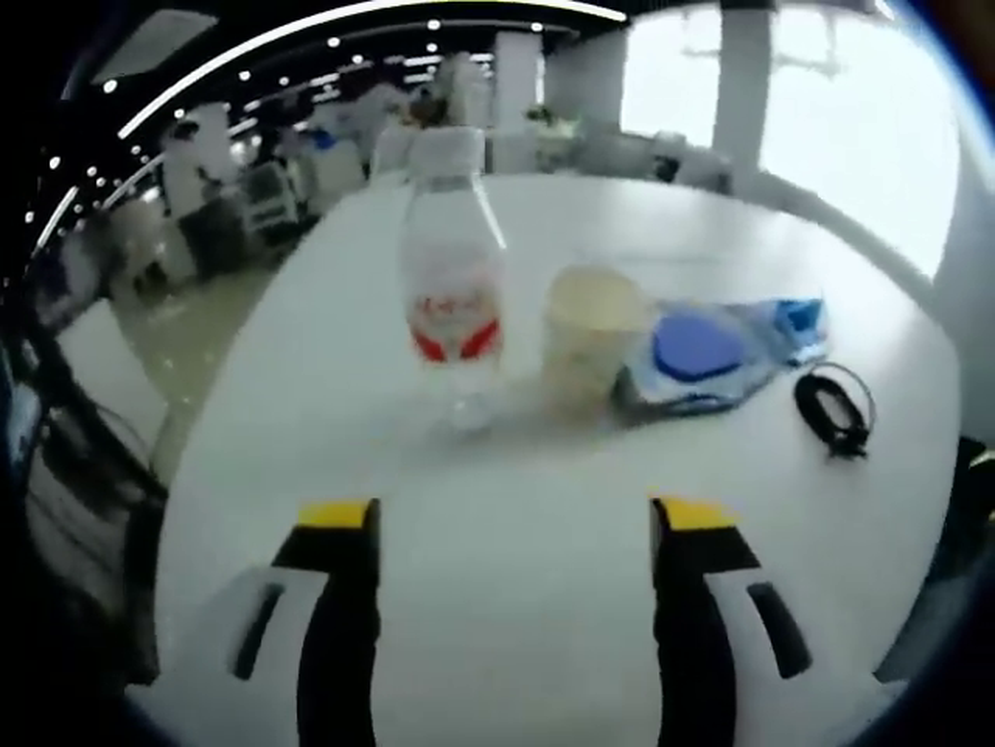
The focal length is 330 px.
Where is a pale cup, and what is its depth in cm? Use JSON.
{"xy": [591, 335], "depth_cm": 17.6}
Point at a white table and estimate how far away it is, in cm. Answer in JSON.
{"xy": [513, 623], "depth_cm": 12.7}
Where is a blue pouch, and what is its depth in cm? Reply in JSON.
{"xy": [708, 355], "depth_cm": 25.3}
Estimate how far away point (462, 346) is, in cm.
17.0
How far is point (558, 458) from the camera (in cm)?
20.0
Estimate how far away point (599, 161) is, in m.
1.893
